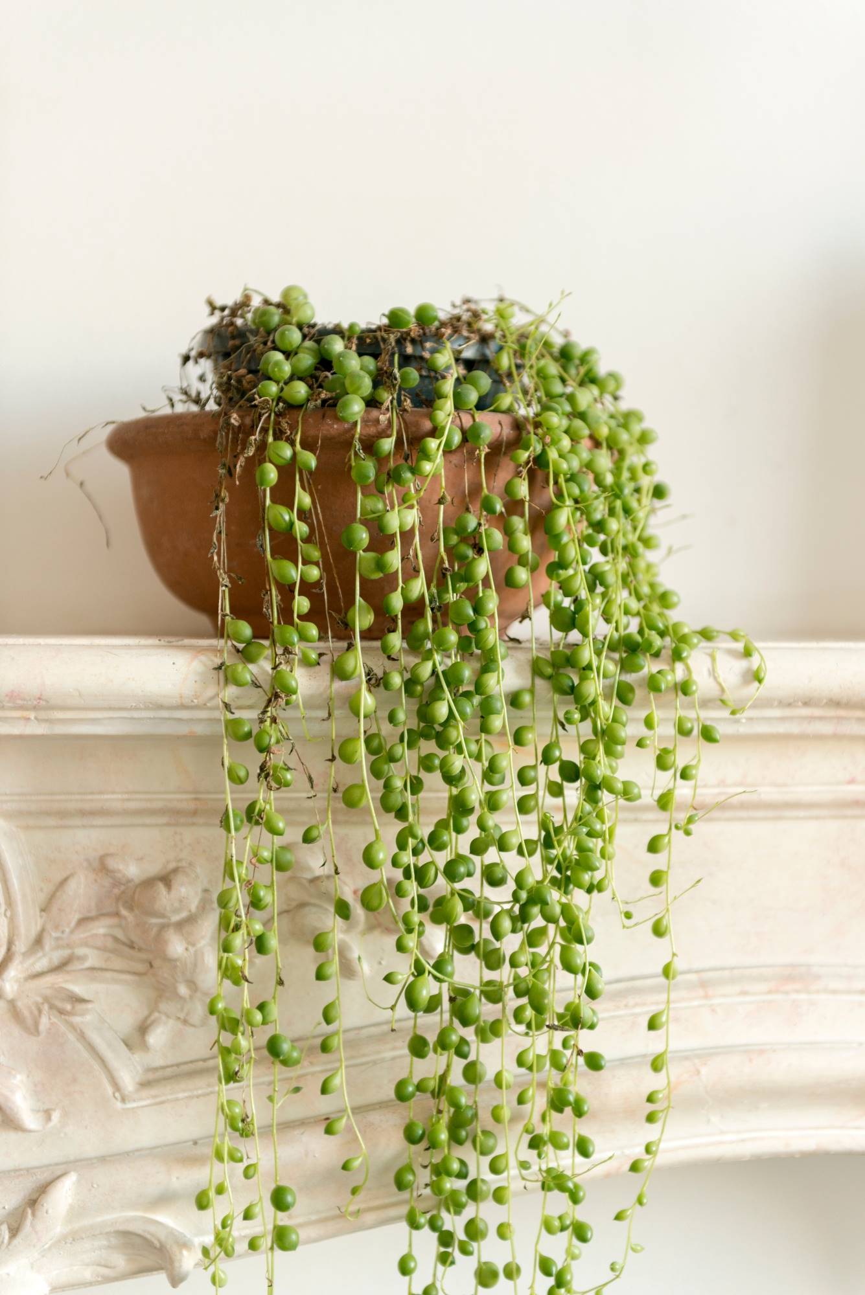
camera-nearest of the terracotta pot and pixel column 1, row 232	the terracotta pot
camera-nearest of pixel column 113, row 200 and the clay pot rim	the clay pot rim
camera-nearest of pixel column 158, row 965 and pixel column 355, row 155	pixel column 158, row 965
